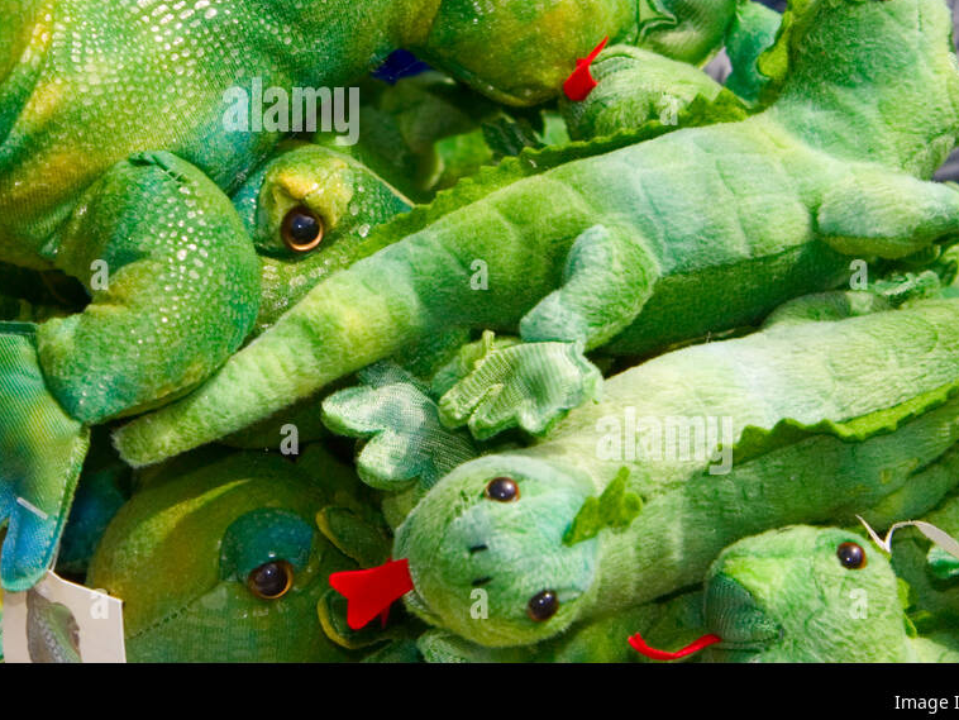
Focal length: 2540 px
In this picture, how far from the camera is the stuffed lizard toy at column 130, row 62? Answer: around 71.1cm
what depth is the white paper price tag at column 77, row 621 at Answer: around 72.2cm
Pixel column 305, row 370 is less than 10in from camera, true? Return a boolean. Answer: false
